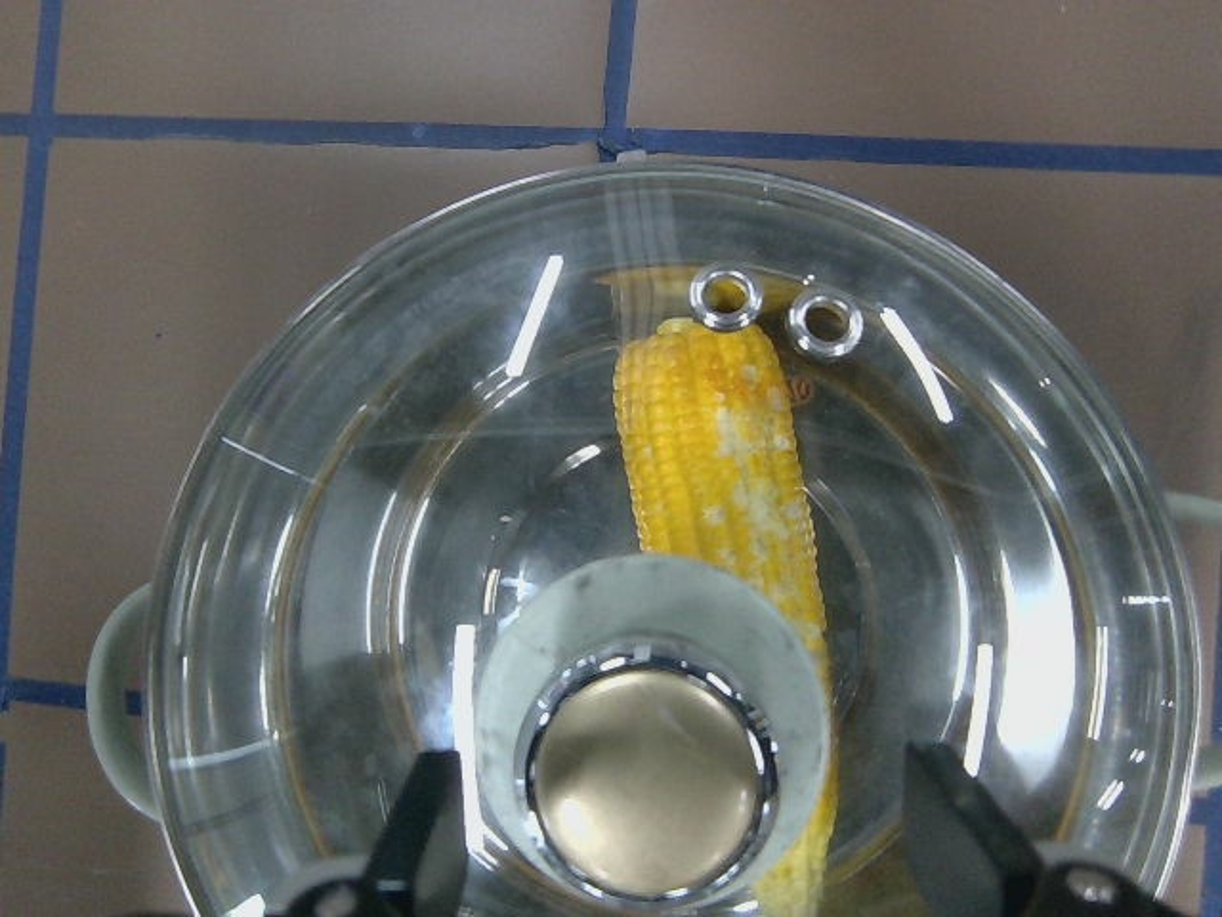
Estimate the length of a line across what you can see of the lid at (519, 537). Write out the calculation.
Actual size: about 23.6 cm
Opposite edges: (167, 537), (1171, 537)
Apparent size = 1171 - 167 = 1004 px
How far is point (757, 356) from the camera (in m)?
0.253
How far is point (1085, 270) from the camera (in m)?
0.327
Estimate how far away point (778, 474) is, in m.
0.251
